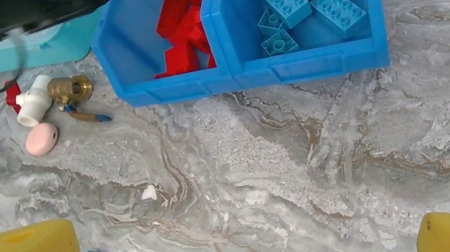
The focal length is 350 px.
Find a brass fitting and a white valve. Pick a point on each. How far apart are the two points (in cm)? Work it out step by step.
Brass fitting: pixel (67, 91), depth ≈ 50.4 cm
White valve: pixel (35, 101), depth ≈ 52.3 cm
Difference across the image ≈ 6.0 cm
Depth difference = 52.3 - 50.4 = 1.9 cm
Distance = √(difference across the image² + depth difference²) = √(6.0² + 1.9²) = 6.3 cm
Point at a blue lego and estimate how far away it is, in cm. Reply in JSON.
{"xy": [287, 3], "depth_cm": 38.8}
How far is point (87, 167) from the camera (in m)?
0.46
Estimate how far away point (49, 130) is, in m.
0.50
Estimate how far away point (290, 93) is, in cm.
39.0
